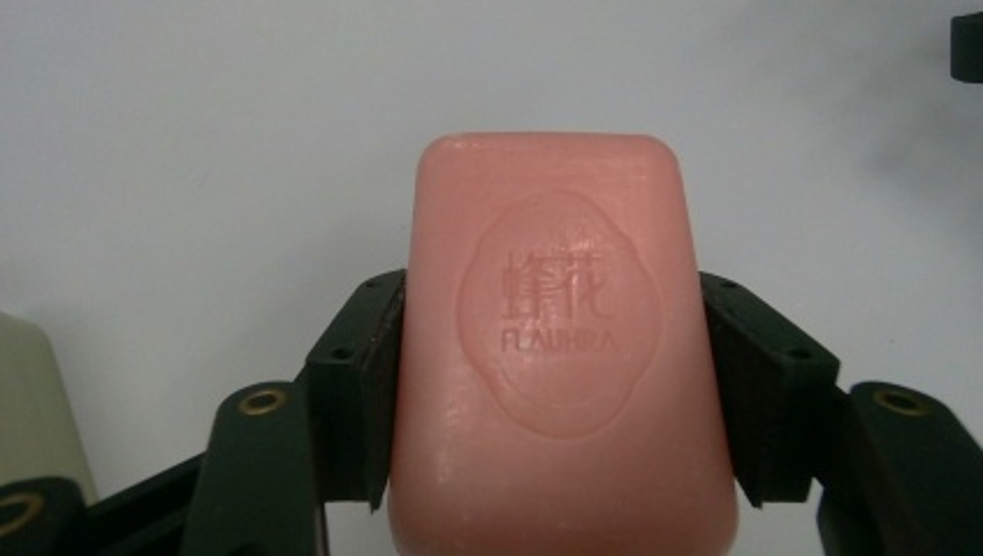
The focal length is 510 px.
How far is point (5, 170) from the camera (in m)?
0.195
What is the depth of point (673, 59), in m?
0.231
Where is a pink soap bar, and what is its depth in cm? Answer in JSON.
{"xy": [562, 457], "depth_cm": 6.9}
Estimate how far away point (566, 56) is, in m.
0.230
